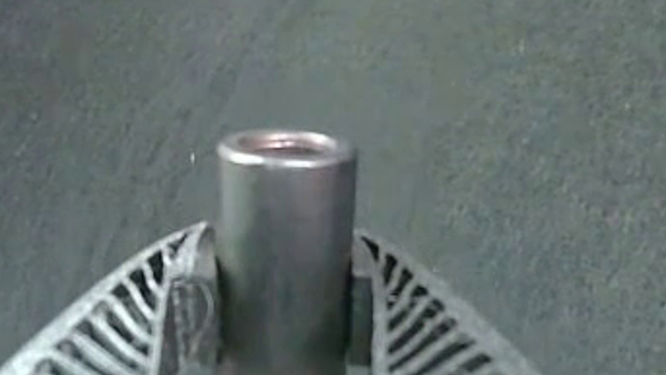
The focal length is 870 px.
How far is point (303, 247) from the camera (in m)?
0.116
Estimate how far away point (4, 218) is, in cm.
26.4
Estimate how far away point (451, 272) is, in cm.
20.2
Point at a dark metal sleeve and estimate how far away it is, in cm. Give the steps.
Position in the image: (284, 183)
Edges: (221, 272), (349, 275)
Size in the image = sqrt((349 - 221)**2 + (275 - 272)**2) = 128 px
Actual size ~ 1.8 cm
Depth = focal length * actual size / size in the image = 870 * 1.8 / 128 = 12.2 cm
